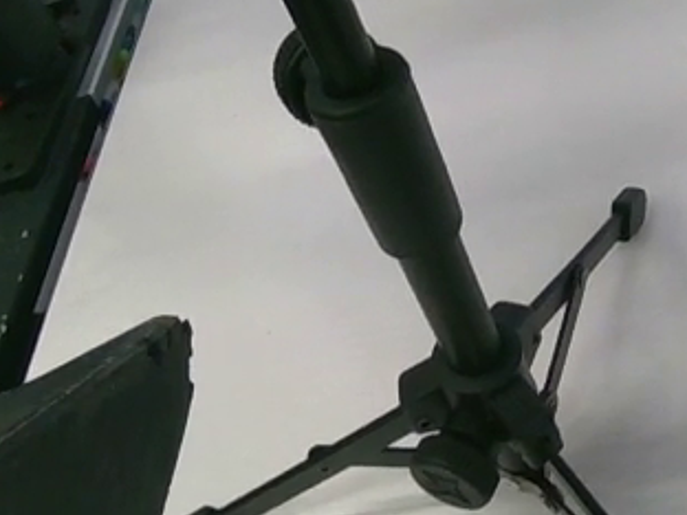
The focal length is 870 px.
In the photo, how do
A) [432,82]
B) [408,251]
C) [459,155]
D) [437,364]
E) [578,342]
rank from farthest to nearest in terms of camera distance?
[432,82] → [459,155] → [578,342] → [437,364] → [408,251]

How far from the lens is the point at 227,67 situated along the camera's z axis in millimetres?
474

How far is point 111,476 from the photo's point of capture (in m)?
0.121

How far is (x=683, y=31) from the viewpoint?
365mm

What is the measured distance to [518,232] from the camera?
32.5 cm

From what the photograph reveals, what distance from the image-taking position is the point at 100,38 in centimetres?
54.0

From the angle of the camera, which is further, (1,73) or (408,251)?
(1,73)

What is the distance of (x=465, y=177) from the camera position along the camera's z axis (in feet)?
1.160

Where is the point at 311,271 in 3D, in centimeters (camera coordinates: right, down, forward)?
(-1.2, 0.6, 35.0)

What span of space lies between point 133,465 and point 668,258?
8.64 inches

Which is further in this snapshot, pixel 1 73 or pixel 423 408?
pixel 1 73

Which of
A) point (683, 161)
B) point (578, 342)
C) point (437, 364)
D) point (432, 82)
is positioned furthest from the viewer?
point (432, 82)

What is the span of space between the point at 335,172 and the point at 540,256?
0.362ft

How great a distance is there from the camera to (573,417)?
26.8cm

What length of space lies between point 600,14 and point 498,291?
16.4 cm

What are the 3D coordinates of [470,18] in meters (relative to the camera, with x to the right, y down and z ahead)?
(0.064, -0.120, 0.426)

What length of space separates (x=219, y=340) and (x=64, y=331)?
7.7cm

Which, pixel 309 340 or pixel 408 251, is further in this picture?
pixel 309 340

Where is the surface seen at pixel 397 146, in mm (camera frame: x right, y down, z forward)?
(10, -20, 155)

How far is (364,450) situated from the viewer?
241 mm

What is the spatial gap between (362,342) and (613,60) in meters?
0.170

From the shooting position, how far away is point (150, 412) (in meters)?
0.136

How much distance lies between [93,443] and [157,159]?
0.338 meters
